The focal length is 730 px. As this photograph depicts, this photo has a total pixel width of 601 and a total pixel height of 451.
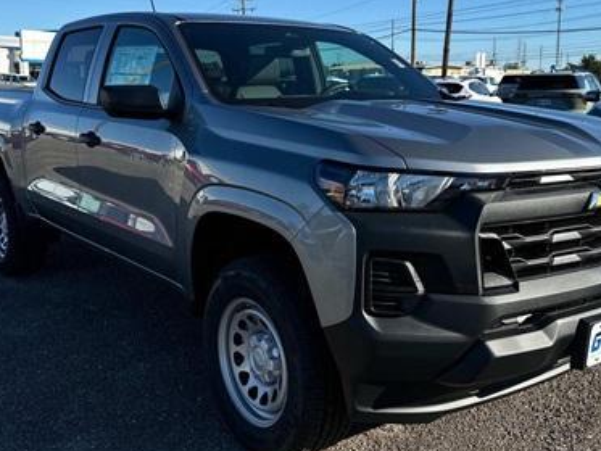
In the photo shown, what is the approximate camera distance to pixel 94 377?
3.95 meters

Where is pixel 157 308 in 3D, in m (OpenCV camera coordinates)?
(-0.97, 0.56, 5.02)

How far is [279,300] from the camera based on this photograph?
9.26 feet

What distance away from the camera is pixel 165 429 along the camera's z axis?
3.38m

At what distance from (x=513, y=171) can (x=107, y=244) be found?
2.54 m

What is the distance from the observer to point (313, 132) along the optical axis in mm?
2806

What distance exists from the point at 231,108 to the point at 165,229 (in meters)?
0.72

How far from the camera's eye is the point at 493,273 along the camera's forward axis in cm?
254

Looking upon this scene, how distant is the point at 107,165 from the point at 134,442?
1.55 m

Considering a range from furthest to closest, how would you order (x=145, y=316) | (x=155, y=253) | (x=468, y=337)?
(x=145, y=316)
(x=155, y=253)
(x=468, y=337)

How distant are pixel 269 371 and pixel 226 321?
300mm

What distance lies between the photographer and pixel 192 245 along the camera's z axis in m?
3.37

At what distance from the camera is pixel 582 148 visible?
2866 mm

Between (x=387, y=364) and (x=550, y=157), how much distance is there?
3.23ft

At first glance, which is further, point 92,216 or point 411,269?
point 92,216

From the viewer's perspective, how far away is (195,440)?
329 centimetres

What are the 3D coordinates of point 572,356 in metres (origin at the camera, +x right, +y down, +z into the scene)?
(1.02, 0.49, 2.73)

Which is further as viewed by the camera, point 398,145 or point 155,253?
point 155,253

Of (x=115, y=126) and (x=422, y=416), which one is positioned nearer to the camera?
(x=422, y=416)

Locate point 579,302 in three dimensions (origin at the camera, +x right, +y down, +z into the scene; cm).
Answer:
(104, 29, 273)

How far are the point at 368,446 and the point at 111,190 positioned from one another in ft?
6.42

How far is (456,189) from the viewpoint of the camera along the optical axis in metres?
2.53

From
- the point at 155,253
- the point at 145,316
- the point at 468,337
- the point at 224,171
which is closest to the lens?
the point at 468,337
